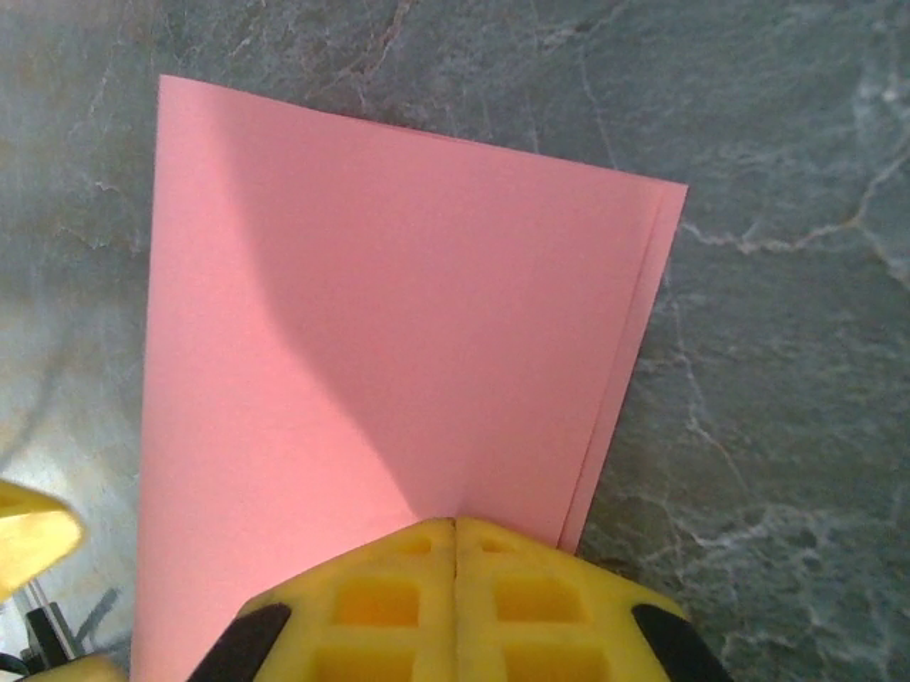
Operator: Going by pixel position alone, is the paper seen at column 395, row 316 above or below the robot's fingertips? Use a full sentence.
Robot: The paper seen at column 395, row 316 appears above the robot's fingertips in the image.
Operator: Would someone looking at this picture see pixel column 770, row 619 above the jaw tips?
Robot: No.
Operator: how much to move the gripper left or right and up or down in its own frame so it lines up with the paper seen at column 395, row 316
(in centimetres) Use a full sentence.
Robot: The sideways and vertical offset from the gripper's axis to the paper seen at column 395, row 316 is 1.1 cm to the left and 3.5 cm up.
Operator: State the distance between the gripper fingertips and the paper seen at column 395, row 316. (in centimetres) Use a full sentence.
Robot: Right now, the paper seen at column 395, row 316 is 4.0 cm from the gripper tips.
